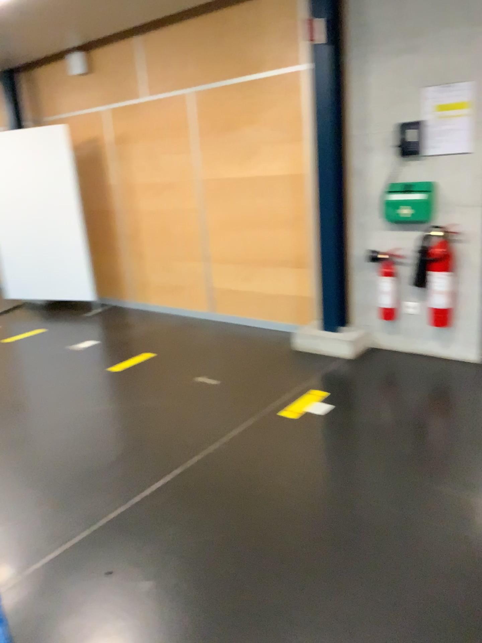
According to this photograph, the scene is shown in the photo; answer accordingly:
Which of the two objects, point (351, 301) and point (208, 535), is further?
point (351, 301)

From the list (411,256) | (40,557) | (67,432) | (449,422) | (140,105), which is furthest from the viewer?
(140,105)

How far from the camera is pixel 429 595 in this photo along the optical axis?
1777mm

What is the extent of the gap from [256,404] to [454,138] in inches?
81.6

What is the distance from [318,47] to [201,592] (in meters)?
3.53

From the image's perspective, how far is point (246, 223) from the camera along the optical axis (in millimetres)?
4602

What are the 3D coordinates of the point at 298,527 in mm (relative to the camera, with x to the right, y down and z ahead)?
(236, 853, 2150)

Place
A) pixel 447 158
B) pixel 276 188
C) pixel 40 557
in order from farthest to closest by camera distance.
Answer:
1. pixel 276 188
2. pixel 447 158
3. pixel 40 557

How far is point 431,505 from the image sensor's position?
222cm

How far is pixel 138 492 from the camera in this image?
2.47m

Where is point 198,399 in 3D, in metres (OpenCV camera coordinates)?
(-0.27, 0.54, 3.43)

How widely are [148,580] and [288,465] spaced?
0.90m

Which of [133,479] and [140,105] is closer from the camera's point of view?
[133,479]

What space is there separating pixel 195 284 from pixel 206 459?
2.51m

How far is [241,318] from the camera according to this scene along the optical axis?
15.8ft

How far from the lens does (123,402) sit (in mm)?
3484

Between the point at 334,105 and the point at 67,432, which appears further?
the point at 334,105

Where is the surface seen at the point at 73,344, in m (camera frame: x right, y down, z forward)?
(-1.47, 0.26, 4.73)

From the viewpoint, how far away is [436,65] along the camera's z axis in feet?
11.0

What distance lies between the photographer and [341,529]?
2.12m

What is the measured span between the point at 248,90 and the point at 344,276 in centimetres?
168

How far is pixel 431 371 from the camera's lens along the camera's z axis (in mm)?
3541

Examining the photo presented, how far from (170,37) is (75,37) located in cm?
88
